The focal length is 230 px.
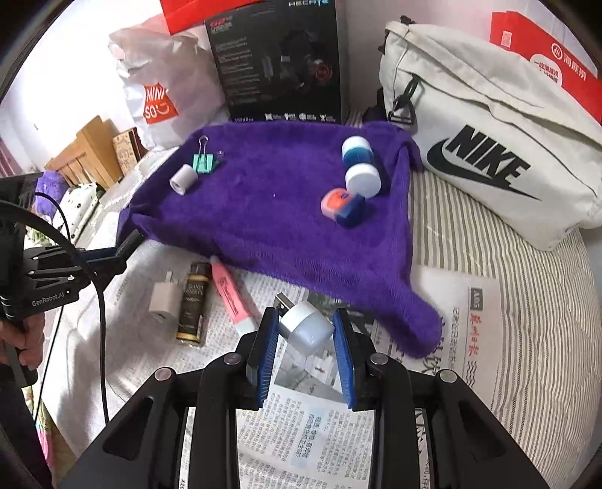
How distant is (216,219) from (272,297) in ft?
0.38

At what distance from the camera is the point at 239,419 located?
0.14m

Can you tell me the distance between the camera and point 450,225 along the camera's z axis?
21.1cm

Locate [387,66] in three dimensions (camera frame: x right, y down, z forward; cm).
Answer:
(9.9, -23.0, 19.8)

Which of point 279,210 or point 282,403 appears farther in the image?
point 279,210

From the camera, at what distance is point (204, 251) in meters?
0.21

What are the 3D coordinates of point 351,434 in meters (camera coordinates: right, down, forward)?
(0.032, 0.124, 0.123)

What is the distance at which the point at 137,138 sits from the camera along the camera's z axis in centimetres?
57.4

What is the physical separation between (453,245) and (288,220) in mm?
170

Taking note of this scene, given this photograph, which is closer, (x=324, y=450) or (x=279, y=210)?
(x=324, y=450)

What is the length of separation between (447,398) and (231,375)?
0.228 feet

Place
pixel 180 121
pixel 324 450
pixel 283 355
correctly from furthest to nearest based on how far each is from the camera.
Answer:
pixel 180 121 → pixel 283 355 → pixel 324 450

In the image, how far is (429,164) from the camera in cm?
23.8

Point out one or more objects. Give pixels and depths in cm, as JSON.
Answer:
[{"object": "white charger", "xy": [164, 300], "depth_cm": 17.1}, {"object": "silver USB plug", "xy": [306, 328], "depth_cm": 10.7}, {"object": "dark lighter", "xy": [195, 303], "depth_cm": 18.4}, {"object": "pink highlighter", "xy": [230, 299], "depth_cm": 18.2}]

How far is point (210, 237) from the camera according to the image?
7.32 inches

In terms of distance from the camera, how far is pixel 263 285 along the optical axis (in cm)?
19.8

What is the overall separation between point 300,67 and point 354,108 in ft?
0.52

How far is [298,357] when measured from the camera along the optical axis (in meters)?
0.16
